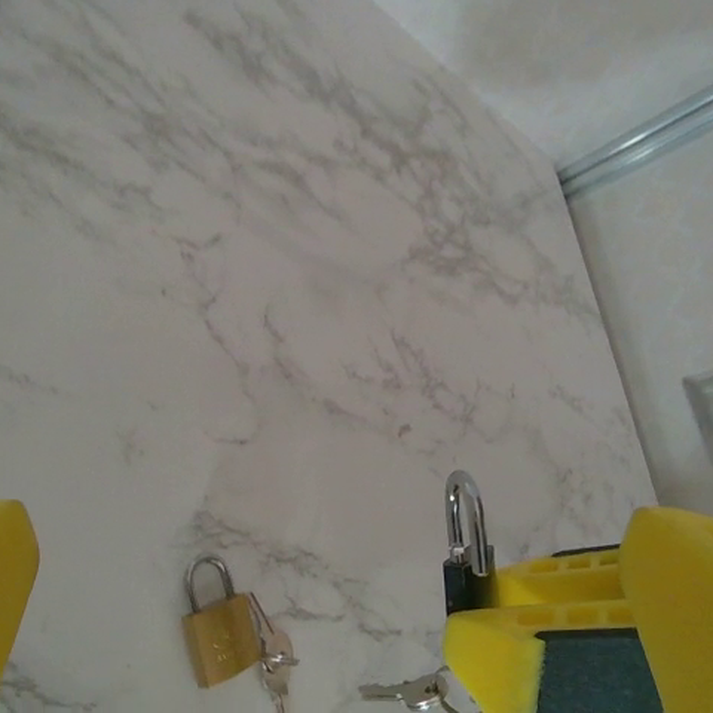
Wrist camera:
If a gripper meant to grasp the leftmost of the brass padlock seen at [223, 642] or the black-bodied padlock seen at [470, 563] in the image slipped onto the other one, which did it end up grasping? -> the black-bodied padlock
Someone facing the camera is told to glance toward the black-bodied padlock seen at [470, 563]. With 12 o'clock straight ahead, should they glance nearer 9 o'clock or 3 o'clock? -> 9 o'clock
